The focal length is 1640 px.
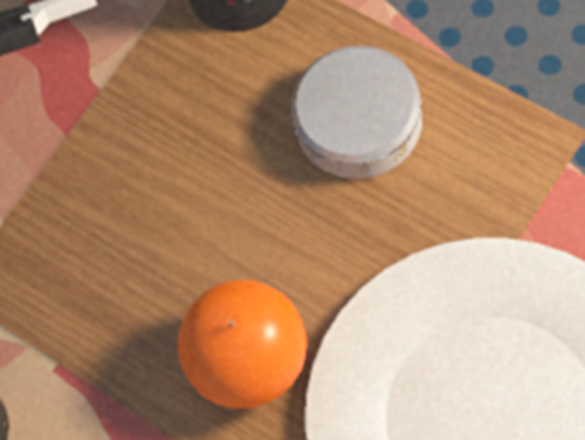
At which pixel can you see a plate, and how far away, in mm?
(496, 421), 1023 mm

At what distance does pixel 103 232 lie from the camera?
1.104 metres

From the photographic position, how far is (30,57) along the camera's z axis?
1.162 metres

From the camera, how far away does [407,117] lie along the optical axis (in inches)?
42.12

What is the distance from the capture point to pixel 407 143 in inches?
42.34

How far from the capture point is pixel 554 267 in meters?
1.044

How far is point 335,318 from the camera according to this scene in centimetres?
106.3

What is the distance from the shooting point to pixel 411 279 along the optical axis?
105.3cm

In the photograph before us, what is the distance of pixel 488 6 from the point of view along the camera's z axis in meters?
1.998
